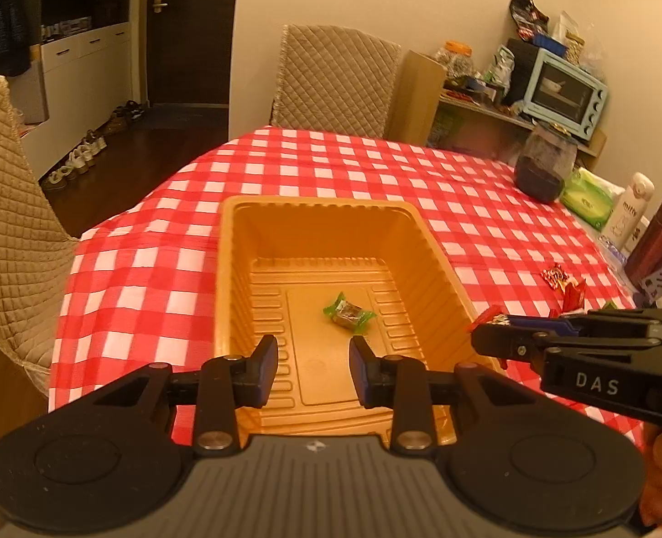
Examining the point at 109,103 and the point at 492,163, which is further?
the point at 109,103

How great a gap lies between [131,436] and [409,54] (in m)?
1.531

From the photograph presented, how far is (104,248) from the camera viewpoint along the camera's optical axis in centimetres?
34.6

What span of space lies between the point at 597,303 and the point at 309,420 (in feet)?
1.613

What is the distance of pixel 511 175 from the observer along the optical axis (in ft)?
2.382

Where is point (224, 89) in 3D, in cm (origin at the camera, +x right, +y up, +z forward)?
(-94.2, 160.3, 263.1)

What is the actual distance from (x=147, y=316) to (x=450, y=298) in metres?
0.287

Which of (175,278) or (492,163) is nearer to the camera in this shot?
(175,278)

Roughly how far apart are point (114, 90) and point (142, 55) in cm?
48.9

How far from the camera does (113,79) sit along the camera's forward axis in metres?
2.028

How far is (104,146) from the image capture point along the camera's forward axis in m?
1.945

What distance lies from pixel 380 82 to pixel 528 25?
0.810 metres

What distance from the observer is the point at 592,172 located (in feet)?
3.935

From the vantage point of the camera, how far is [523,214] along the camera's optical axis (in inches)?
23.08

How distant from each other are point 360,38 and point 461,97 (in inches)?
16.59

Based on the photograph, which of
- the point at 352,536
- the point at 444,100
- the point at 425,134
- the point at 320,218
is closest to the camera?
the point at 352,536

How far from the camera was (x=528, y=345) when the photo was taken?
156 millimetres

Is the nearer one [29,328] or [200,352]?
[200,352]

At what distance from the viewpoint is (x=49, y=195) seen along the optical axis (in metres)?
1.511

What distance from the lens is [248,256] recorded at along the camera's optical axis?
0.360m

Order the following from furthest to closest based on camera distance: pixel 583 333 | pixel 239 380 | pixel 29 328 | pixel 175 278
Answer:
pixel 29 328 > pixel 175 278 > pixel 583 333 > pixel 239 380

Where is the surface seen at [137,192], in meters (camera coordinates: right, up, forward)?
(-1.098, 0.432, 1.673)

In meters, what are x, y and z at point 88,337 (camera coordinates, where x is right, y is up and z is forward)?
(-0.244, -0.072, 0.275)
